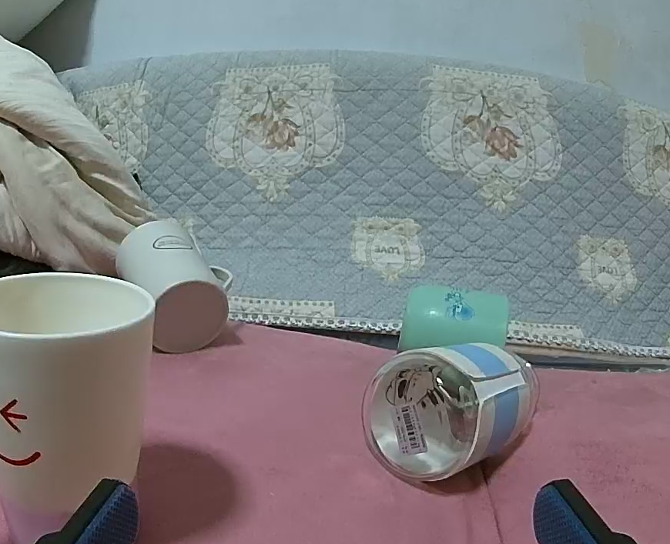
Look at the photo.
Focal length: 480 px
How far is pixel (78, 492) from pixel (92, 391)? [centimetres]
4.0 cm
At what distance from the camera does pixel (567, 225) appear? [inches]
22.1 in
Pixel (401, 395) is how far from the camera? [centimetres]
26.6 cm
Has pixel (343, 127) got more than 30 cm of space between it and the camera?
Yes
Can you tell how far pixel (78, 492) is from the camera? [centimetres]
13.2 cm
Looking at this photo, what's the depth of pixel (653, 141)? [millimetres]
557 mm
